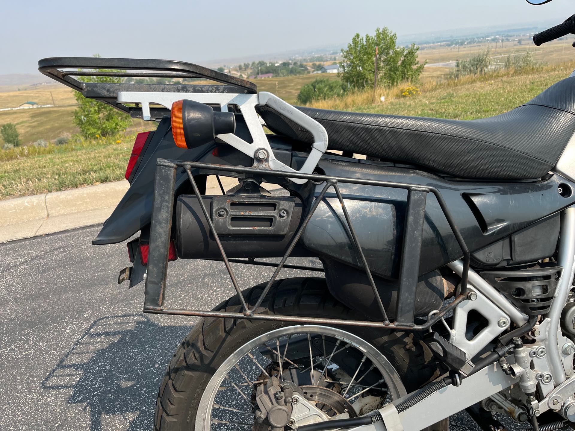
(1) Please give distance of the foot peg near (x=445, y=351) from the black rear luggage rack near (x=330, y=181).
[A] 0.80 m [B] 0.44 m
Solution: [B]
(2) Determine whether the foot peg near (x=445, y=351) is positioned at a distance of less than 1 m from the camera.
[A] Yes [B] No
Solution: [B]
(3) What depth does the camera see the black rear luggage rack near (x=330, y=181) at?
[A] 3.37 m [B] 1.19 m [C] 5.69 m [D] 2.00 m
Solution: [B]
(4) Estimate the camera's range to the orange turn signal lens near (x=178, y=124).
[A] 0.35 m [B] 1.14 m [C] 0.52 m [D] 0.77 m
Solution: [B]
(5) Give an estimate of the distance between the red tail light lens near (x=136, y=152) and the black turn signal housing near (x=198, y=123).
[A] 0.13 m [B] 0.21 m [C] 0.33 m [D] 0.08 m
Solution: [C]
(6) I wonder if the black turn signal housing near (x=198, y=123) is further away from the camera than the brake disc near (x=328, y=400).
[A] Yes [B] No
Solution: [B]
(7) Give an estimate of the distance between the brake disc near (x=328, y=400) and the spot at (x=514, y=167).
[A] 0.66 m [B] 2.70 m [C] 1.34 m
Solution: [A]
